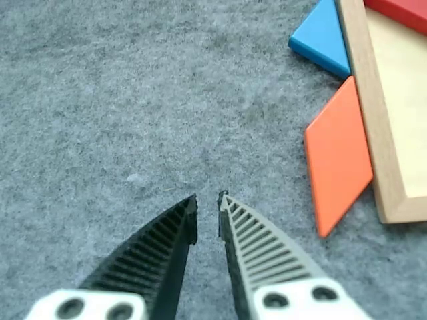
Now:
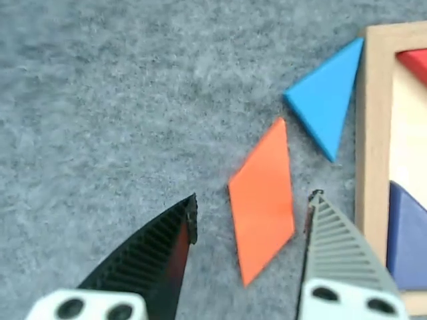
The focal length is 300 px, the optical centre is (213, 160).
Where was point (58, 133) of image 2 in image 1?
[112, 82]
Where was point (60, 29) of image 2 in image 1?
[124, 17]
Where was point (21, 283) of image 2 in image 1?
[58, 213]
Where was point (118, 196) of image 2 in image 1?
[150, 127]
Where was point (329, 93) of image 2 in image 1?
[314, 22]
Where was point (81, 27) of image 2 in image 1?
[138, 14]
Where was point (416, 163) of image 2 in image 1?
[405, 73]
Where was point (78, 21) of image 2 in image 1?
[137, 11]
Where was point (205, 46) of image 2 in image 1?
[222, 14]
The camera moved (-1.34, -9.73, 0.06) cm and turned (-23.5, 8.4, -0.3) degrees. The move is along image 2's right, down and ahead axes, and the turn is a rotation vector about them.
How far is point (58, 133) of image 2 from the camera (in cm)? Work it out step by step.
Match in image 1: (112, 82)
Lens distortion: small
With the camera's turn undone = (112, 82) rotated by (23.5, -8.4, 0.3) degrees = (28, -89)
Shift in y = -89 - 133 = -222 px
Pixels from centre = -89 - 160 = -249 px
Depth = (focal length * move down - pixels from centre * move ahead) / shift = (300 * (-9.73) - (-249) * 0.06) / (-222) = (-2919 - (-14.94)) / (-222) = -2904.06 / (-222) = 13.1 cm
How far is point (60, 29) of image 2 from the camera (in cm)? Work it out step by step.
Match in image 1: (124, 17)
Lens distortion: small
With the camera's turn undone = (124, 17) rotated by (23.5, -8.4, 0.3) degrees = (27, -208)
Shift in y = -208 - 29 = -237 px
Pixels from centre = -208 - 160 = -368 px
Depth = (focal length * move down - pixels from centre * move ahead) / shift = (300 * (-9.73) - (-368) * 0.06) / (-237) = (-2919 - (-22.08)) / (-237) = -2896.92 / (-237) = 12.2 cm
